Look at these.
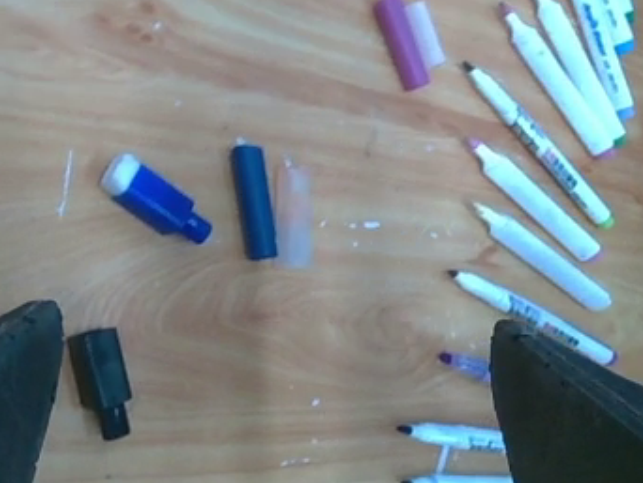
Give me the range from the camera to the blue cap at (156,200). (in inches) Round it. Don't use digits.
Nine inches.

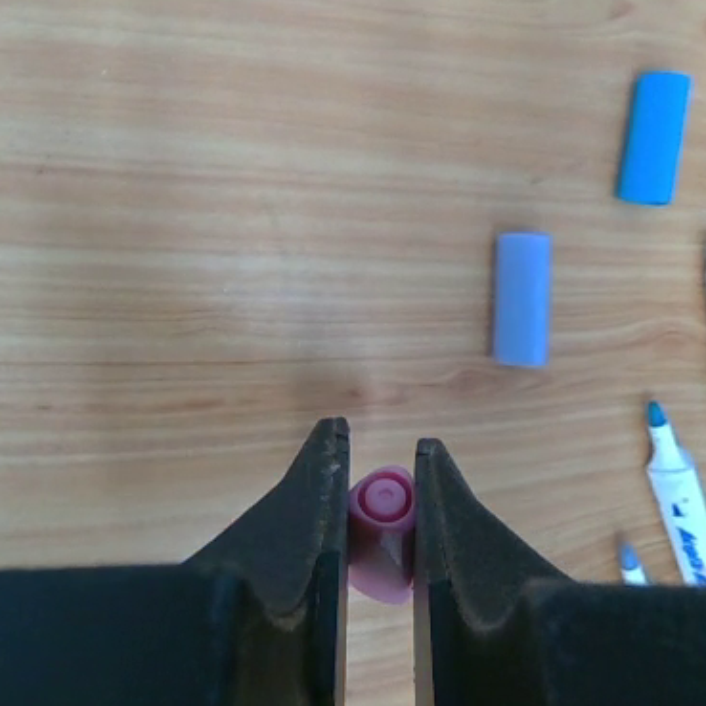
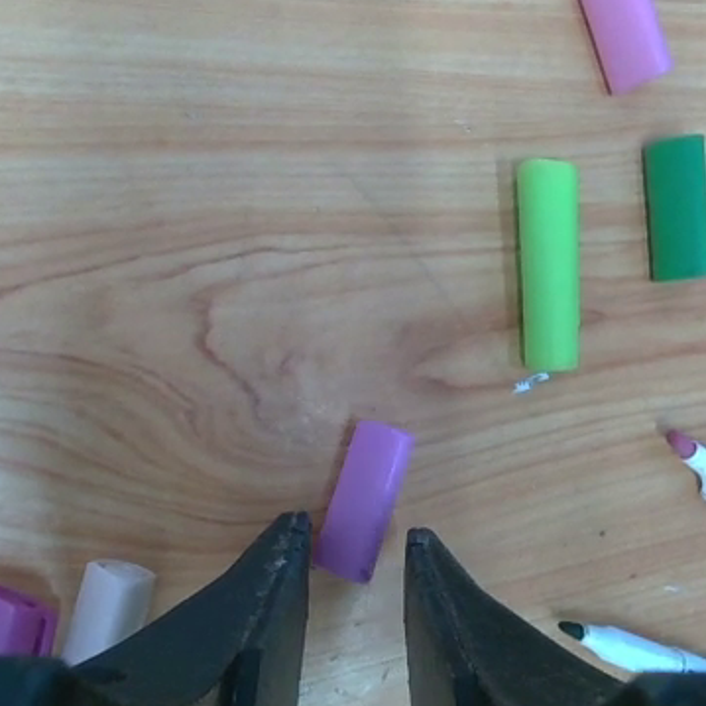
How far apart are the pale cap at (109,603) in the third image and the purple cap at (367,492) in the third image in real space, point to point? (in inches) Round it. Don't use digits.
Two inches.

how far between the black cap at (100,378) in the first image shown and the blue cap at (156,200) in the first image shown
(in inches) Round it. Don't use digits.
Two inches.

